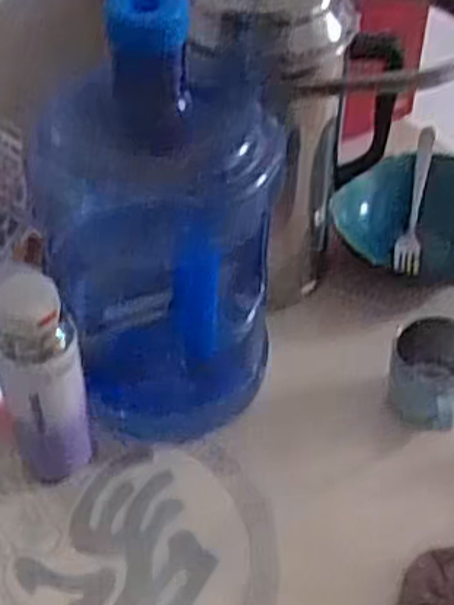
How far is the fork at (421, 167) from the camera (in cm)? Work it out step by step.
Opposite edges: (423, 126), (404, 274)
Physical size ≈ 16.2 cm
Size in the image = √((423 - 404)² + (274 - 126)²) = 149 px
Focal length ≈ 890 px
Depth = focal length × physical size / size in the image = 890 × 16.2 / 149 = 96.8 cm
